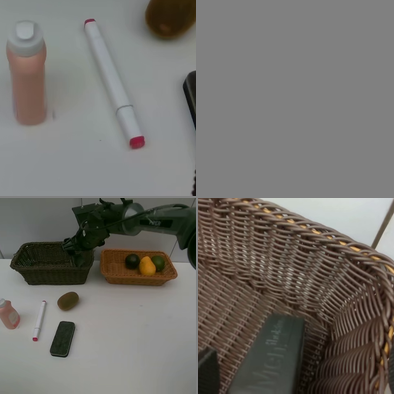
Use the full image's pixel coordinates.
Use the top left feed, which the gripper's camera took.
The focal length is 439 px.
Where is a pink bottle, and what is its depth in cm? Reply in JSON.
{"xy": [28, 75], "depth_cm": 36.7}
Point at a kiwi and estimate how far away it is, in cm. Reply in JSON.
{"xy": [176, 6], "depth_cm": 46.2}
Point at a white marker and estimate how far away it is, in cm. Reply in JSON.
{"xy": [113, 80], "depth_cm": 44.4}
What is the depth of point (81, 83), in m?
0.462
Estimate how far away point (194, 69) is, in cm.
47.2
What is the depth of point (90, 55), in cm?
48.4
